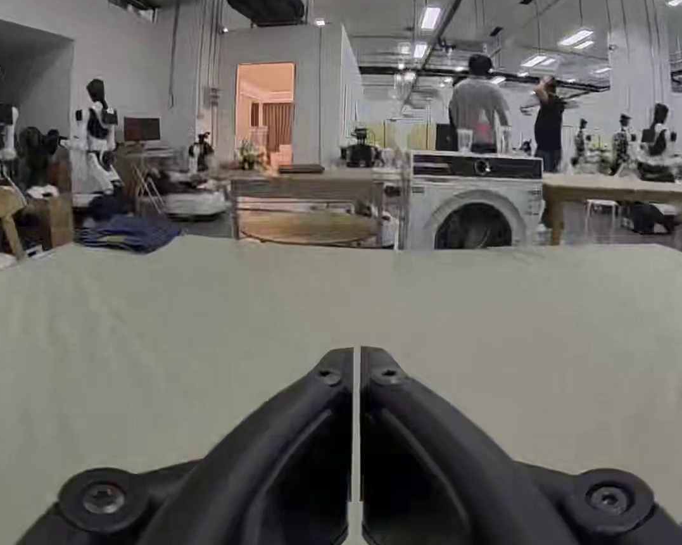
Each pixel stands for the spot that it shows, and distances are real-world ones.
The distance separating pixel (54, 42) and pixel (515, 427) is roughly 5.70m.
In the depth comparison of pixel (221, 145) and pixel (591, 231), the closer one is pixel (591, 231).
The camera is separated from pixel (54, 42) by 3.06m.
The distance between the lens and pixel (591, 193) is 1.29m.
